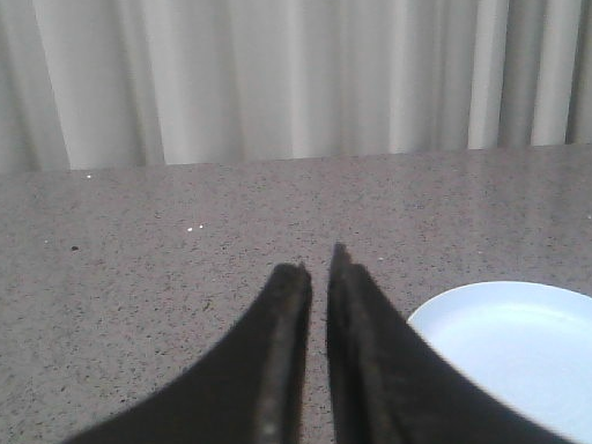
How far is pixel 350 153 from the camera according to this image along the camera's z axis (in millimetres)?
777

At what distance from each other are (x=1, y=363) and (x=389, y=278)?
31.3 cm

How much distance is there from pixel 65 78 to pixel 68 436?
1.581ft

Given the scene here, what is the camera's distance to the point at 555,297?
44.3 centimetres

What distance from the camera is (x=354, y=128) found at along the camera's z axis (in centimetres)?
76.1

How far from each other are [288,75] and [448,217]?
27.8cm

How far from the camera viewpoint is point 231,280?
0.522m

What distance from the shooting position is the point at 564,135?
0.754 meters

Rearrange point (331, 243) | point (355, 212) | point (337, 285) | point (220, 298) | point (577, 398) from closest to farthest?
point (337, 285) → point (577, 398) → point (220, 298) → point (331, 243) → point (355, 212)

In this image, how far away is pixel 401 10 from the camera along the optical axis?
0.666 meters

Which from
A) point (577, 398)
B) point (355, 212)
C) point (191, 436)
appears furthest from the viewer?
point (355, 212)

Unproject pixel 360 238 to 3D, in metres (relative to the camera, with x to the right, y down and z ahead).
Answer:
(0.064, 0.017, 0.569)

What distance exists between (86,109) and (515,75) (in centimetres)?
56.2

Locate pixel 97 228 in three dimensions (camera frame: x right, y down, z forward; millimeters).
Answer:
(-215, 6, 632)

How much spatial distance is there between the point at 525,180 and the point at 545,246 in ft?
0.478

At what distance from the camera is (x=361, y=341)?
90mm

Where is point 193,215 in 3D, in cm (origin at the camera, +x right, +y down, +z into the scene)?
(-11.4, -0.8, 64.0)

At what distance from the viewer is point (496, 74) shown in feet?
2.313

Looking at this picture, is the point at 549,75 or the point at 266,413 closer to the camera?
the point at 266,413

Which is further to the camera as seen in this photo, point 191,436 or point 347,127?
point 347,127

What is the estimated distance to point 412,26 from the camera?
67.6cm

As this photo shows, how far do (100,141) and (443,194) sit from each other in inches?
17.88

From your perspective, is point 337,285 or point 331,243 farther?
point 331,243
